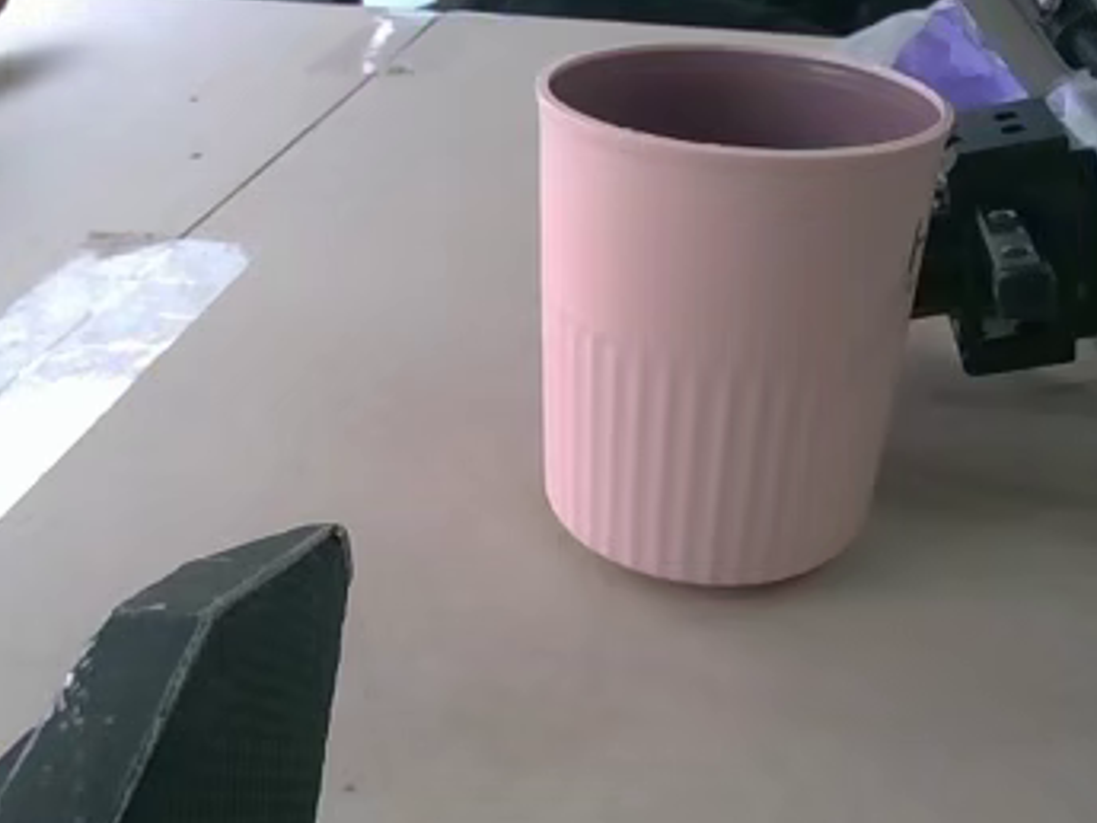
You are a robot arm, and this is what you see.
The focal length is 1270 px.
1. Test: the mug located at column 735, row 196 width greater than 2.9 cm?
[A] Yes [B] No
A
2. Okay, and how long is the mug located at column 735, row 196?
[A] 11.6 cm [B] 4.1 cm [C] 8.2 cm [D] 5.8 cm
A
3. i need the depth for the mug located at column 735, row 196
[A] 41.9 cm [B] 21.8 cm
B
